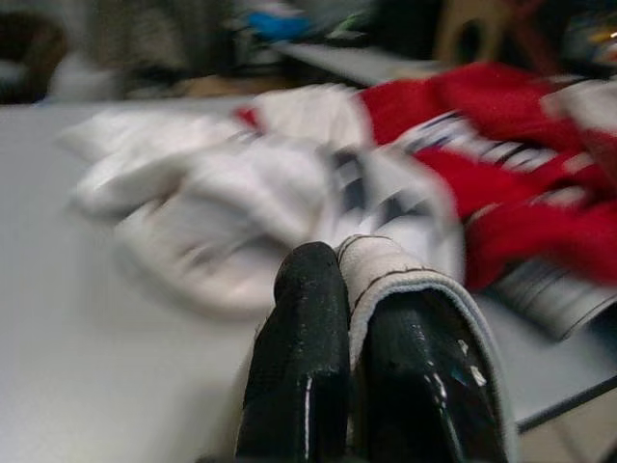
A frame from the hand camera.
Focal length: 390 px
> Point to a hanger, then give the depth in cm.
I can't answer that: there isn't a hanger in the photo.
